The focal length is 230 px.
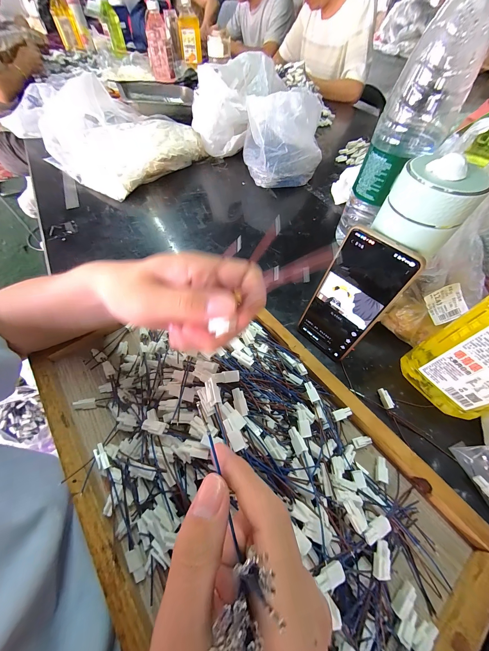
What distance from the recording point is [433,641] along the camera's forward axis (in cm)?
19.0

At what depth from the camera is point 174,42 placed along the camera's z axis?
1.35m

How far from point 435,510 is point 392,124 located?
1.559 ft

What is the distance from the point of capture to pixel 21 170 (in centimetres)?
137.6

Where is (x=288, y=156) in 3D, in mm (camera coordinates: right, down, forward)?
(107, -405, 561)

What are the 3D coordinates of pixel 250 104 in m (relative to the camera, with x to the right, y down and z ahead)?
(0.015, -0.501, 0.531)

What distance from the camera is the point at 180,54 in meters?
1.42

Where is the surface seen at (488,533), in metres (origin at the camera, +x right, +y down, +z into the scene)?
(0.231, 0.197, 0.221)

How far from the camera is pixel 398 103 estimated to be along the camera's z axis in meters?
0.31

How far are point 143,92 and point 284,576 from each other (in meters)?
1.40

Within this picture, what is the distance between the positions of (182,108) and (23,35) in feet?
4.33

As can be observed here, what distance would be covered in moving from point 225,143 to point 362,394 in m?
0.74

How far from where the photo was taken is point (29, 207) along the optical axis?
1934 millimetres

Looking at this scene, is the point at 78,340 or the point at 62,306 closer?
the point at 62,306

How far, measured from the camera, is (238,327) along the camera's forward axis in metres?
0.16

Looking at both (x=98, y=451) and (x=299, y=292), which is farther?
(x=299, y=292)

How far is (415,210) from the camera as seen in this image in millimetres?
207

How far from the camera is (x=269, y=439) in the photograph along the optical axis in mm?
209

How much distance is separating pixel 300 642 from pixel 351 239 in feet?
0.92

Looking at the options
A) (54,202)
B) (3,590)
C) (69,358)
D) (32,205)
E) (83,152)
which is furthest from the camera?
(32,205)

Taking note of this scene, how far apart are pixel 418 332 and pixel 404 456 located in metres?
0.17

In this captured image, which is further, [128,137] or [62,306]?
[128,137]

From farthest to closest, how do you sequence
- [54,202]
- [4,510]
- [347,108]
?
[347,108] → [54,202] → [4,510]
